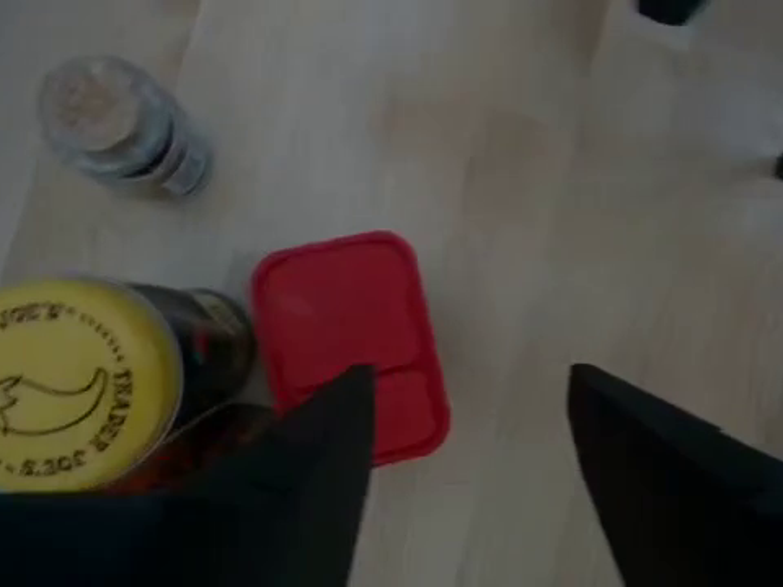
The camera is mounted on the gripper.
**Would telling the robot to swing its gripper rightward in the camera frame send it toward it or away from it, with respect to the yellow-lidded jar?**
away from it

**From which side should air be blown at the yellow-lidded jar to move it away from the photo's middle, left or right?**
right

